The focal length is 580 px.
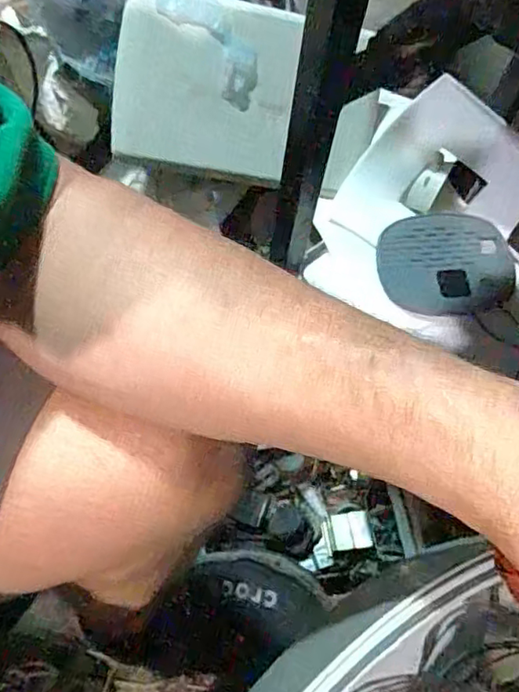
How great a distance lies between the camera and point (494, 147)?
29.30 inches

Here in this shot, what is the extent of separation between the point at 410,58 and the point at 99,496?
1.398 ft

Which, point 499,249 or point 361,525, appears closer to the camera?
point 361,525

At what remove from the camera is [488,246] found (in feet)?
2.654

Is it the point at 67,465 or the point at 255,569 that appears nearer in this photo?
the point at 67,465

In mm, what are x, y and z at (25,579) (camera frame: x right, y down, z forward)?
(-130, 129, 326)

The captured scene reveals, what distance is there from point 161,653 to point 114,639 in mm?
52

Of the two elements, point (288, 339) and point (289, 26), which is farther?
point (289, 26)

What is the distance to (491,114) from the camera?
2.282 feet

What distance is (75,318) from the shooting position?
252 millimetres

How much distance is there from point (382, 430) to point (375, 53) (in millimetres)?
393

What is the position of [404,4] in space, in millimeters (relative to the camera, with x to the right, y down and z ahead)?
(108, -253, 423)

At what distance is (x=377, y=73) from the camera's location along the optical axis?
0.513 metres

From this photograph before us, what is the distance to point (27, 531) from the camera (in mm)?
293

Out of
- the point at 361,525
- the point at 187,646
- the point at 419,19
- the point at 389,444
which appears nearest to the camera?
the point at 389,444

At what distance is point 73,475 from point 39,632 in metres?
0.551

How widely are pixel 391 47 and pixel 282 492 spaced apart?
50.7 cm

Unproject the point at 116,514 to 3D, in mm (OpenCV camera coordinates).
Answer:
(-70, 83, 289)

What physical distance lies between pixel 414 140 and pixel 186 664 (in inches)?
26.76

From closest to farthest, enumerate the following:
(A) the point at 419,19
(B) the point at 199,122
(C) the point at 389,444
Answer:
(C) the point at 389,444
(A) the point at 419,19
(B) the point at 199,122

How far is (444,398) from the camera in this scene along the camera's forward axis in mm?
218

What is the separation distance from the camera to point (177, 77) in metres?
0.731

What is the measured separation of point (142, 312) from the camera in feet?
0.785
